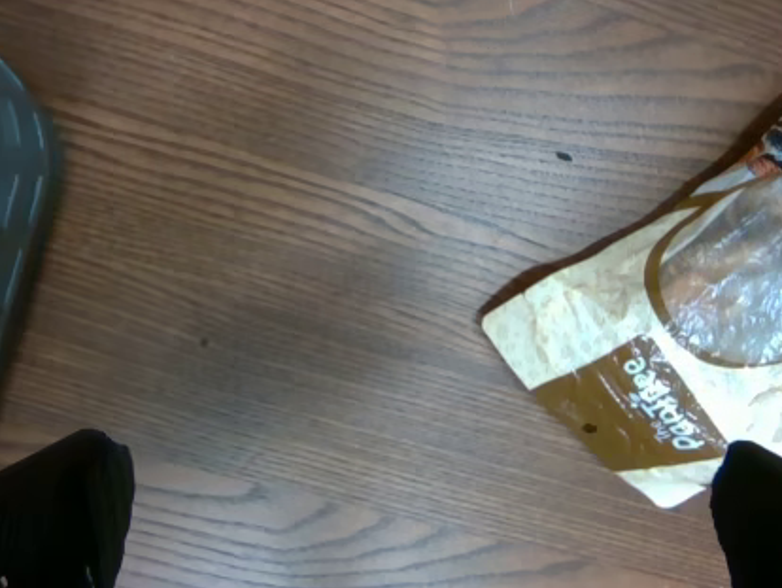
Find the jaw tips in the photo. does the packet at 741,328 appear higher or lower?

Higher.

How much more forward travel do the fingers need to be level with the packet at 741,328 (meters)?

0.166 meters.

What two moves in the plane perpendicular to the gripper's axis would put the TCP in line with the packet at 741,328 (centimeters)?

14.8 centimeters right / 8.2 centimeters down.

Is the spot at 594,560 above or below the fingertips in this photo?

Below.

